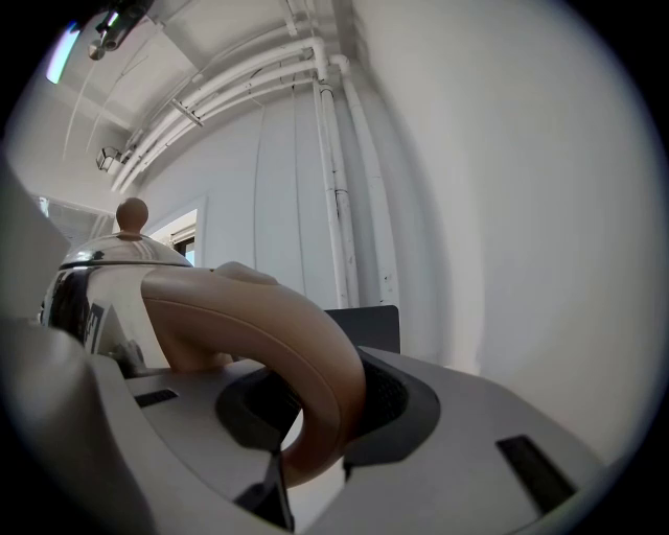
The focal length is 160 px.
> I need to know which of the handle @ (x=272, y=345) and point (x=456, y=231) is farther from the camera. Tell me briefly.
Of the handle @ (x=272, y=345) and point (x=456, y=231), the more distant from the viewpoint is point (x=456, y=231).
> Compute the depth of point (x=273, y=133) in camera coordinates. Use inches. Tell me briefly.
Along the camera's viewing axis, point (x=273, y=133) is 36.6 in out.
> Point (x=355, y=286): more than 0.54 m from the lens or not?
Yes
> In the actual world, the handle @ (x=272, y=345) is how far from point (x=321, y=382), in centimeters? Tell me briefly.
distance from the handle @ (x=272, y=345) to point (x=321, y=382) is roughly 2.9 cm
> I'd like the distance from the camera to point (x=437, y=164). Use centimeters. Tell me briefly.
The depth of point (x=437, y=164) is 53.6 cm.
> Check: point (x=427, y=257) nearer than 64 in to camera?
Yes
